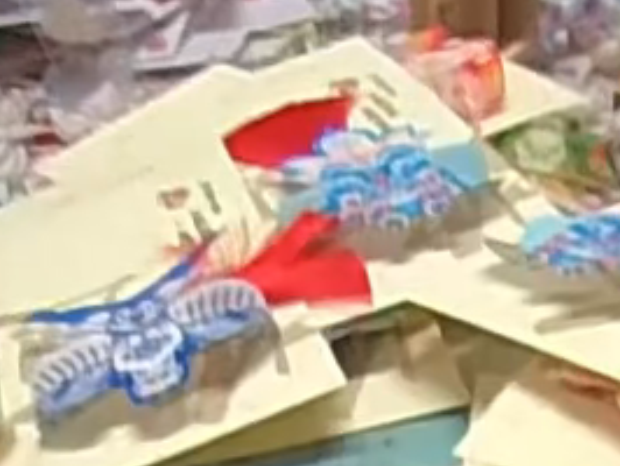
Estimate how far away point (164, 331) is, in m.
0.691
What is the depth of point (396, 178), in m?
0.794
